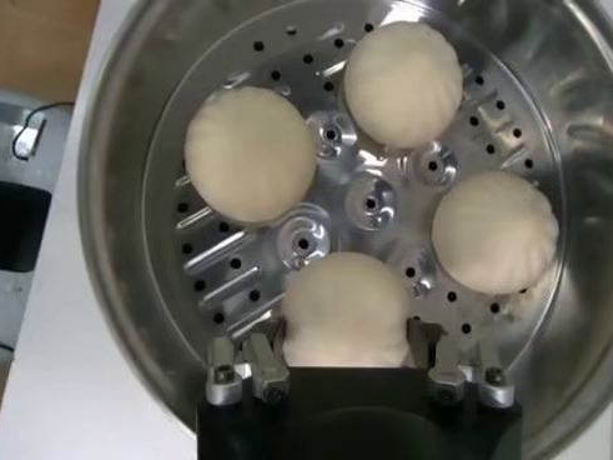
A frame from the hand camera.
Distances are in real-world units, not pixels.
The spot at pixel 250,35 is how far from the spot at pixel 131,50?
Roughly 7.0 cm in a straight line.
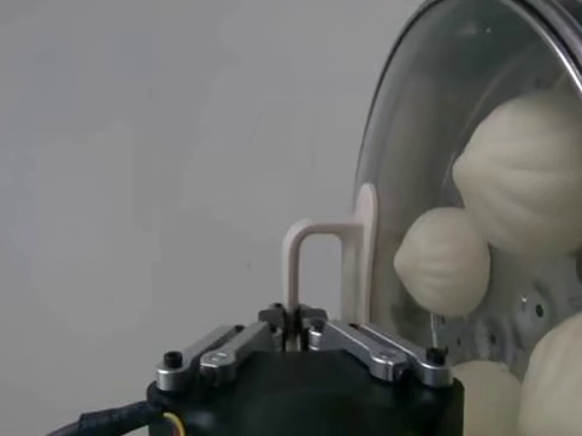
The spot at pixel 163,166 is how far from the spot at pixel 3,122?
Roughly 22.1 cm in a straight line.
